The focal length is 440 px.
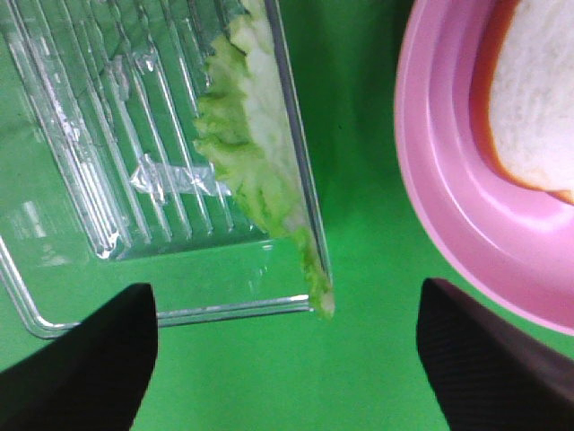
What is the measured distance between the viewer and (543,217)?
19.3cm

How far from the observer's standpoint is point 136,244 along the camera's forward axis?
22.9 centimetres

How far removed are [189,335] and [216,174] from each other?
0.101 meters

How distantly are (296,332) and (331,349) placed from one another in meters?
0.022

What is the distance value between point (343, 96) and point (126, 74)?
9.5cm

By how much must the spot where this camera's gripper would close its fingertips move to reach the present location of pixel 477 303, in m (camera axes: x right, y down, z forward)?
(0.044, -0.007, -0.019)

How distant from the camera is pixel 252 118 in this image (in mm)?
117

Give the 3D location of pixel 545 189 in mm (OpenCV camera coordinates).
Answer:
(101, -3, 174)

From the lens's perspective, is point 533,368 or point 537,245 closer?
point 533,368

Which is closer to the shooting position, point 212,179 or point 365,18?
point 365,18

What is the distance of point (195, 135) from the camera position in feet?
0.662

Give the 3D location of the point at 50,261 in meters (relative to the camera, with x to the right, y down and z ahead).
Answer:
(-0.126, 0.035, 0.240)

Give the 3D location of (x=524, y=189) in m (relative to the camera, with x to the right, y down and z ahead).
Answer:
(0.102, -0.003, 0.190)

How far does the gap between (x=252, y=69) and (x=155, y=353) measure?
0.261 feet

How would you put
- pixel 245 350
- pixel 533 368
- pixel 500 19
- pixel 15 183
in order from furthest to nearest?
pixel 245 350
pixel 15 183
pixel 500 19
pixel 533 368

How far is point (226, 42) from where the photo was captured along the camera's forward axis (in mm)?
182

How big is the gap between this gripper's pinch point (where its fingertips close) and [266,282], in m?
0.111

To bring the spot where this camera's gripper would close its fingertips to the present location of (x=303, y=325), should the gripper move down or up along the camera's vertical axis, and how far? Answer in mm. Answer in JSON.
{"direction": "down", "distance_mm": 38}

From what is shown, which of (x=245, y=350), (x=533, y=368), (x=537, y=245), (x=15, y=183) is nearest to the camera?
(x=533, y=368)

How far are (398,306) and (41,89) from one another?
20.0 cm

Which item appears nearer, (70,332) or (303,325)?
(70,332)

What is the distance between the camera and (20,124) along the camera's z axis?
0.689 feet

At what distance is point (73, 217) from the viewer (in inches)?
8.93

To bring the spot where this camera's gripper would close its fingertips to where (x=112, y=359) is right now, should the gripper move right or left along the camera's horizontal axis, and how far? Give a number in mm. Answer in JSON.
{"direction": "left", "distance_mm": 36}

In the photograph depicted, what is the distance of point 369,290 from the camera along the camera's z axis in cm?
22.6

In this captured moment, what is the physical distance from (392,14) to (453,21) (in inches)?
0.97

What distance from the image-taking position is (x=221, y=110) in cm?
19.2
